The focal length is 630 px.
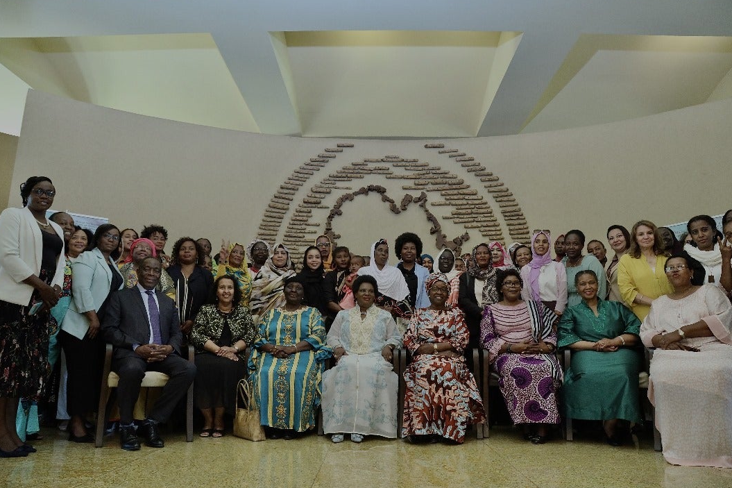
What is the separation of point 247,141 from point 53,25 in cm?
276

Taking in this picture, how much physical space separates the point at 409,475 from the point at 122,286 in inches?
101

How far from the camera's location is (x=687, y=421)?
3642 mm

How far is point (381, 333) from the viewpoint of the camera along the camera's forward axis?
4611mm

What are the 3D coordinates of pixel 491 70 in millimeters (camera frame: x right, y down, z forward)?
(1855, -2563, 9332)

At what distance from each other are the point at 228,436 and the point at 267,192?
15.4 feet

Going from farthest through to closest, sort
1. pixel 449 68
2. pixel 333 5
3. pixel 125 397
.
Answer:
pixel 449 68 > pixel 333 5 > pixel 125 397

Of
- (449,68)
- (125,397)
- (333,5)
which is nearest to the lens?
(125,397)

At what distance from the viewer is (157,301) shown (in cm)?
438

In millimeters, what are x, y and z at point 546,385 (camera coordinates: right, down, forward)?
(1190, 934, 4171)

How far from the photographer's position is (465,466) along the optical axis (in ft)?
11.2

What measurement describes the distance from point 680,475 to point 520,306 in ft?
5.20

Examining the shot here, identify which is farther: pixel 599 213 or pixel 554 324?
pixel 599 213

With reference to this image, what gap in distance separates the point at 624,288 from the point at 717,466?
4.70 ft

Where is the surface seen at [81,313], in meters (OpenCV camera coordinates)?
(-1.89, 0.46, 4.20)

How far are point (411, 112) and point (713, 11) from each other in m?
4.28

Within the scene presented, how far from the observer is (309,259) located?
5.35 meters

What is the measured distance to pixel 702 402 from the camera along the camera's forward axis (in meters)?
3.64

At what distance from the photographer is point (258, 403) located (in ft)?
14.1

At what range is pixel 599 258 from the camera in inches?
235

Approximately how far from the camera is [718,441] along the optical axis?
3.54 meters

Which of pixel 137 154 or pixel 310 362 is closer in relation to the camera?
pixel 310 362

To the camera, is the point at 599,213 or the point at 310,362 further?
the point at 599,213
